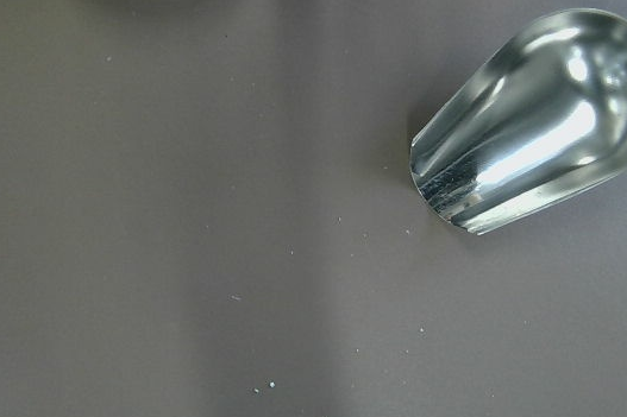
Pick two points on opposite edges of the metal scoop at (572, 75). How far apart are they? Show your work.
Actual span ≈ 9.7 cm
Opposite edges: (545, 16), (618, 173)
Span in pixels = sqrt((618 - 545)^2 + (173 - 16)^2) = 173 px
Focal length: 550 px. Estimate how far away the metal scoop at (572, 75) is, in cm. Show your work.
Depth = focal length * actual span / span in pixels = 550 * 9.7 / 173 = 30.8 cm
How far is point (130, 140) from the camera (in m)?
0.355
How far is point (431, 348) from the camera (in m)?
0.349
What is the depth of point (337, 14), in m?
0.346
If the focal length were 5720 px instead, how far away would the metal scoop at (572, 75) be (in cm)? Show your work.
Depth = focal length * actual span / span in pixels = 5720 * 9.7 / 173 = 320.7 cm
